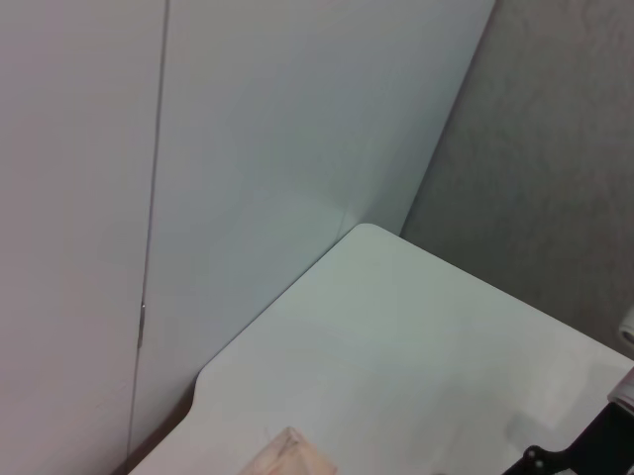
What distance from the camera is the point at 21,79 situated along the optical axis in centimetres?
25.7

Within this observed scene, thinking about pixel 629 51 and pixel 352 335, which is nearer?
pixel 352 335

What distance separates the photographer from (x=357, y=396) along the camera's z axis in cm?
61.4

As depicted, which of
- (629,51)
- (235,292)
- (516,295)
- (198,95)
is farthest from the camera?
(516,295)

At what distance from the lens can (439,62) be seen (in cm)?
82.5

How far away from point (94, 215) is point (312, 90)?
9.35 inches

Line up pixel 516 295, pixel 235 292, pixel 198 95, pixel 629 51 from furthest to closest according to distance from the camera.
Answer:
1. pixel 516 295
2. pixel 629 51
3. pixel 235 292
4. pixel 198 95

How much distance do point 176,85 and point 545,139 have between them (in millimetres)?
797

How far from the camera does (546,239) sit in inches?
42.36

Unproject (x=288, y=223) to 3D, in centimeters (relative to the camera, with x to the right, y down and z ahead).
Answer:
(-2.2, -1.7, 61.5)

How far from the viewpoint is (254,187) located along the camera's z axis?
0.501 metres

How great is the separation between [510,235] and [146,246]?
850 millimetres

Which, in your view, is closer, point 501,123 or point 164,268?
point 164,268

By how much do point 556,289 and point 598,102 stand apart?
0.352 metres

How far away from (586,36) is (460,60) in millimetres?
184

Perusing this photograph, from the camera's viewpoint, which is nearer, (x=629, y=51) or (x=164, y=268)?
(x=164, y=268)

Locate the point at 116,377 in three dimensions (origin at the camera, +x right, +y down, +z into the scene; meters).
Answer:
(-0.145, 0.103, 0.455)

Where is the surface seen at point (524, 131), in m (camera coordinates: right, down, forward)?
(0.354, -0.181, 1.005)

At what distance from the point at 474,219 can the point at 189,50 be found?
2.863 ft

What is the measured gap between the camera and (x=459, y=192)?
112.0 centimetres

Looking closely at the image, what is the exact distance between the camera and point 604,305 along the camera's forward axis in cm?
107.9

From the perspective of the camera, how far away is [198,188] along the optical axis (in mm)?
425

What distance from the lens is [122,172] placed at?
1.130 feet
